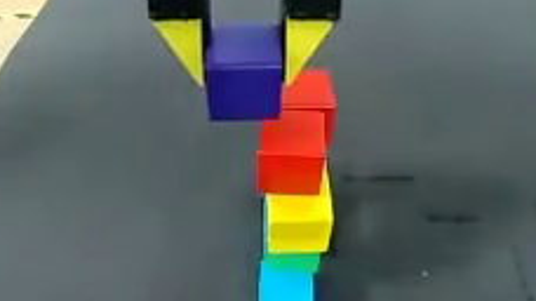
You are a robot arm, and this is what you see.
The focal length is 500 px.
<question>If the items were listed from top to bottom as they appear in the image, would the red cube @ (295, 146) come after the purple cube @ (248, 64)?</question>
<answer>Yes</answer>
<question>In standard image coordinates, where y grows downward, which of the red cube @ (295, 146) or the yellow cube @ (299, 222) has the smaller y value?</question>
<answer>The red cube</answer>
